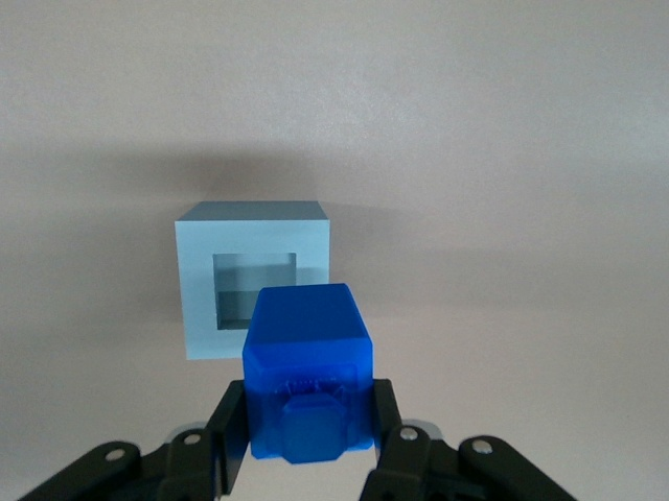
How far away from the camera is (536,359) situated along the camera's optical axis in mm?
384

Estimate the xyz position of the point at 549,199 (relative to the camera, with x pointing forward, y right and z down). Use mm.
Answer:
(343, 180, -44)

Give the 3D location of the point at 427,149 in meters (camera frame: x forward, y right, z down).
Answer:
(0.317, 0.069, -0.080)

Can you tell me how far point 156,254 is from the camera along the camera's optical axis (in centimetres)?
31.0

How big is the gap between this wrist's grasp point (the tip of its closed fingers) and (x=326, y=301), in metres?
0.04

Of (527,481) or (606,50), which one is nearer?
(527,481)

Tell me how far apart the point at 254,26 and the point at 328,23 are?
2.05 inches

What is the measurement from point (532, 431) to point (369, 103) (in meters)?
0.36

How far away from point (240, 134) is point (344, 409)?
8.85 inches

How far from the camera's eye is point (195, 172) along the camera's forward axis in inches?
11.75

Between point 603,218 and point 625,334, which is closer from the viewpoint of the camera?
point 603,218

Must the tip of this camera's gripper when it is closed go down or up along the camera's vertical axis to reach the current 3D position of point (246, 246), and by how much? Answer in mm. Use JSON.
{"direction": "up", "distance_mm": 56}

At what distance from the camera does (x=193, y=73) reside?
28.1cm

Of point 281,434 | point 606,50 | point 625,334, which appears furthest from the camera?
point 625,334

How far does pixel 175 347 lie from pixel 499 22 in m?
0.36

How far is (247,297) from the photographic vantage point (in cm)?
26.0

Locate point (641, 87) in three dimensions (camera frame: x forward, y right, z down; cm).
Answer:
(32.8, 24.9, -13.5)

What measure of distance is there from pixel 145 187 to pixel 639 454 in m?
0.56

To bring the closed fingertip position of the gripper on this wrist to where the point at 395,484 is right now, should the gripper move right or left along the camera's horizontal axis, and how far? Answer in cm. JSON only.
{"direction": "right", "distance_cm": 2.1}

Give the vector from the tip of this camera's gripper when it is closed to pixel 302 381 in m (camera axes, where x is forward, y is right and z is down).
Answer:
(-0.014, -0.003, -0.008)

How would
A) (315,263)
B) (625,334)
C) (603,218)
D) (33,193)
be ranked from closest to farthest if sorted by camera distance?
(315,263), (33,193), (603,218), (625,334)

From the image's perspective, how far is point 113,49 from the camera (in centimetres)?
27.0

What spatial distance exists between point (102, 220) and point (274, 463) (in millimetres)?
262

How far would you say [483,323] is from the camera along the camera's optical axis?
1.198 feet

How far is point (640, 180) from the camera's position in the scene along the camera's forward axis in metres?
0.35

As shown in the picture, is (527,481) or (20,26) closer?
(527,481)

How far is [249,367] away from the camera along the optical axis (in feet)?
0.46
